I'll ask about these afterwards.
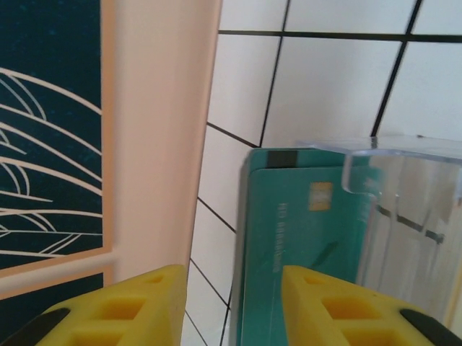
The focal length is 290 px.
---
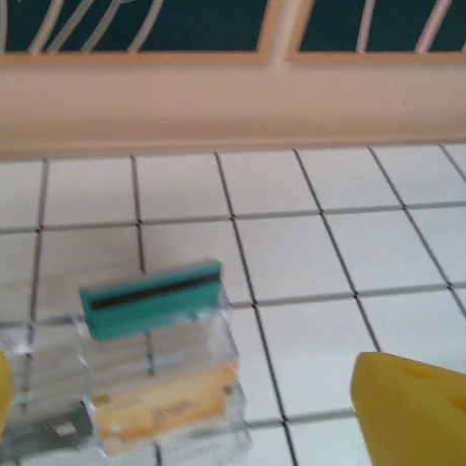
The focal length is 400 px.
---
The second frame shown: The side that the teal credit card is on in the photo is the left.
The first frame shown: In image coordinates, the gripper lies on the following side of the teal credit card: left.
